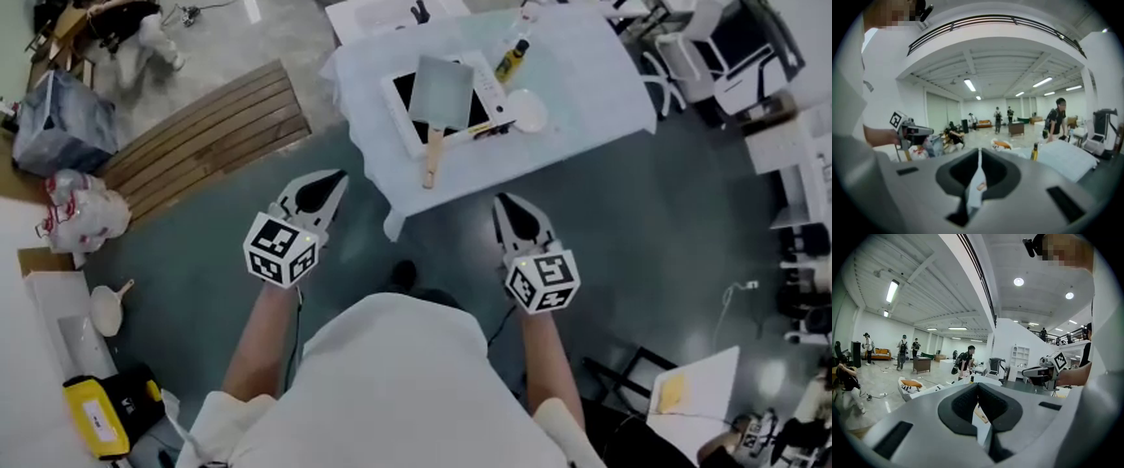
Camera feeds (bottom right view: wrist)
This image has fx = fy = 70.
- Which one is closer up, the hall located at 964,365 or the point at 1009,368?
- Looks like the hall located at 964,365.
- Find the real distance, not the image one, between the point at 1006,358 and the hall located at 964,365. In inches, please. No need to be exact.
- Somewhere around 111 inches.
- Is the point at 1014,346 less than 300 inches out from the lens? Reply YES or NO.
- YES
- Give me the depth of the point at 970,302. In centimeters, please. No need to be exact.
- Close to 186 centimeters.
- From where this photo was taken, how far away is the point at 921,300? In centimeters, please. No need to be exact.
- I'd say 168 centimeters.
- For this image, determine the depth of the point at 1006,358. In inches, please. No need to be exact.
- 152 inches.
